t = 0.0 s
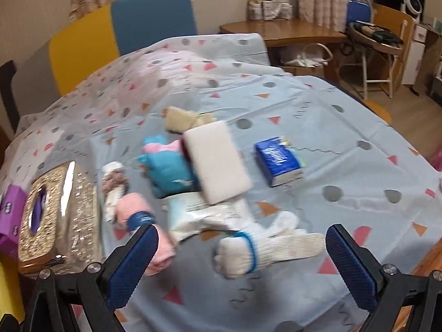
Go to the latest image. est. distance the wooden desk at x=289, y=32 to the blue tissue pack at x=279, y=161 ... 82.2 cm.
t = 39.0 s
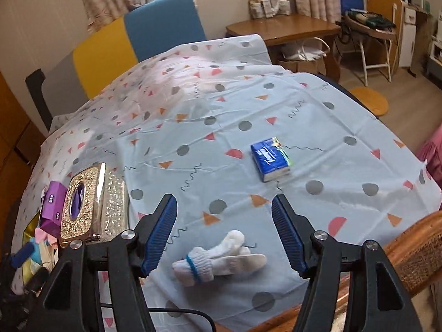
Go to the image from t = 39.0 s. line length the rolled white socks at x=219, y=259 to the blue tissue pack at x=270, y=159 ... 18.3 cm.
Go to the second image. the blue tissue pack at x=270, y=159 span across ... 5.7 cm.
